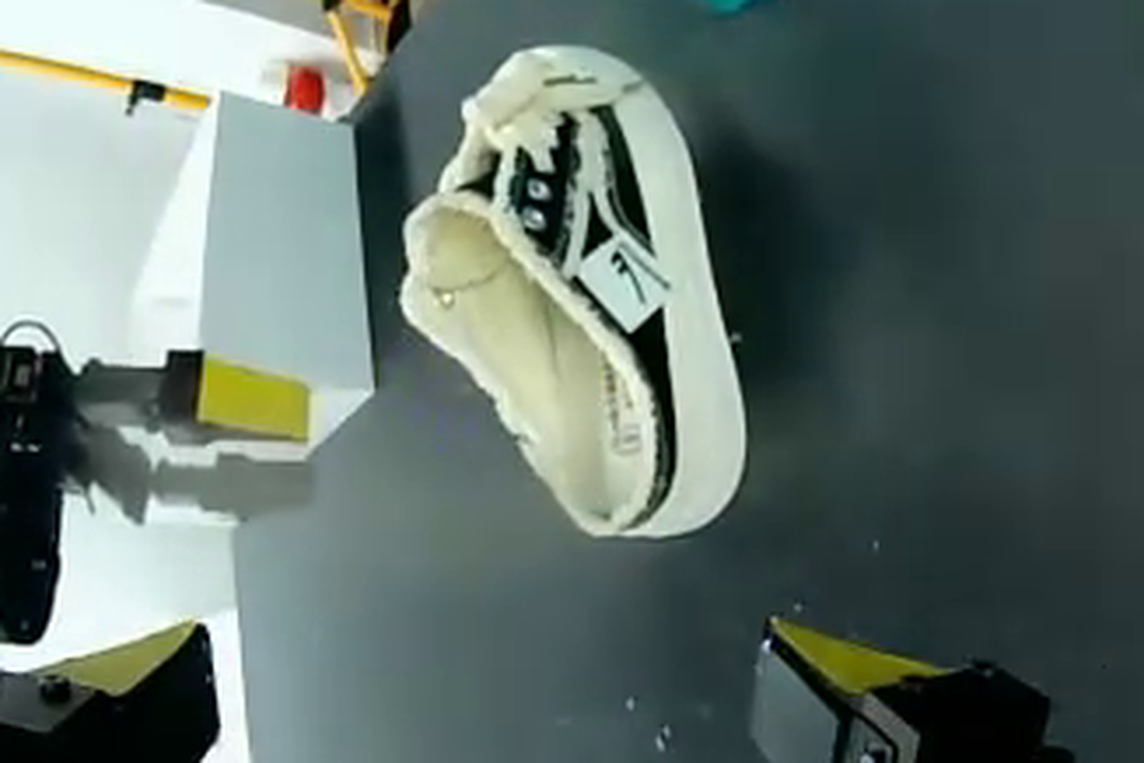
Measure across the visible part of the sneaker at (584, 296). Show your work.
Actual size ≈ 12.9 cm
Endpoints: (417, 333), (711, 269)
Size in the image = √((711 - 417)² + (333 - 269)²) = 301 px
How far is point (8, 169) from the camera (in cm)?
160.8
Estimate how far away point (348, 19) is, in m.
2.192
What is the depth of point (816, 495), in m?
0.255
